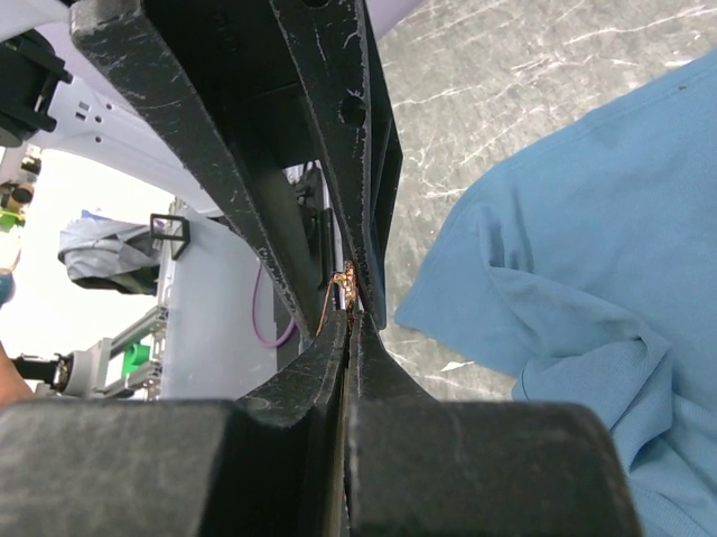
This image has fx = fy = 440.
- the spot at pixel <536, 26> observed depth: 46cm
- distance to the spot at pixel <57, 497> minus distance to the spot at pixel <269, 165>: -13cm
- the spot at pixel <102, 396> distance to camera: 101cm
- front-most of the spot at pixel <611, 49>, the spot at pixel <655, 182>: The spot at pixel <655, 182>
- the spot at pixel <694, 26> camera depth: 35cm
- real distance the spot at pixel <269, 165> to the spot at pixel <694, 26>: 39cm
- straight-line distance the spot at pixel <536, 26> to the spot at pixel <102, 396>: 111cm
